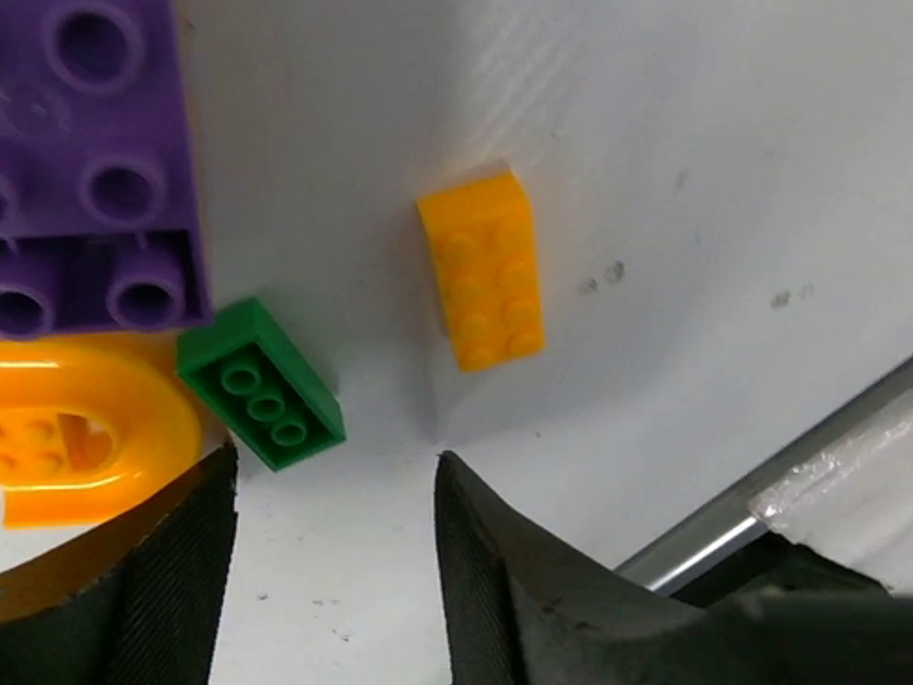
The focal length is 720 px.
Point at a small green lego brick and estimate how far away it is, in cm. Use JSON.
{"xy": [242, 366], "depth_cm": 11.8}
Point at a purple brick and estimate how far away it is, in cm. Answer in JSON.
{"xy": [21, 47], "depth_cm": 7.2}
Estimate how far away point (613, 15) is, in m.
0.098
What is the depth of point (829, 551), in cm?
20.4
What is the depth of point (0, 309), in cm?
9.4
